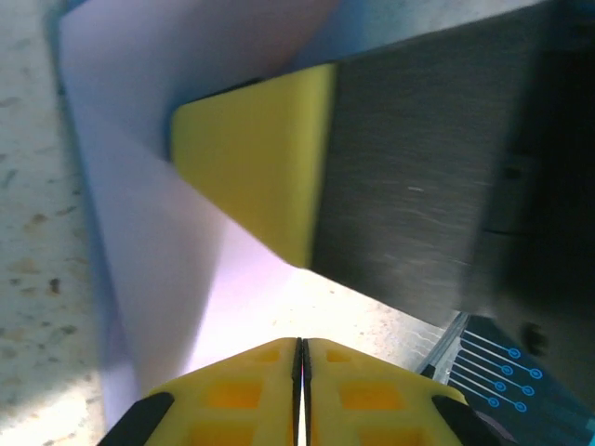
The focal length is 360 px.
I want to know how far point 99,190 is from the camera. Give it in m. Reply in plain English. Point 99,190 sits about 0.074 m away.
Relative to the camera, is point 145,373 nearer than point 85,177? No.
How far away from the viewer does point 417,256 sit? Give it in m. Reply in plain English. I'd estimate 0.062 m.
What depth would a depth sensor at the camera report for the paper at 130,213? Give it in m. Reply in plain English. Around 0.081 m.
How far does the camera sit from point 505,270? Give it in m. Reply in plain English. About 0.061 m from the camera.
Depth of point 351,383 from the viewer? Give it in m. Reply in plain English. Roughly 0.069 m.
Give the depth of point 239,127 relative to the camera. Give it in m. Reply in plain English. Looks like 0.066 m.
